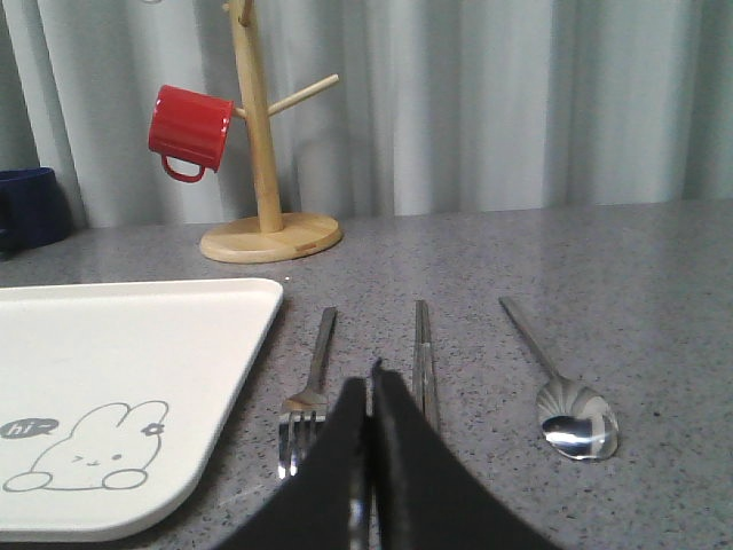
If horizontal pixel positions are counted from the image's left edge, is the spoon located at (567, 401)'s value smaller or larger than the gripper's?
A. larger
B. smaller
A
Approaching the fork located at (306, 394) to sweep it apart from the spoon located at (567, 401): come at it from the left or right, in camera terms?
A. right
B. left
A
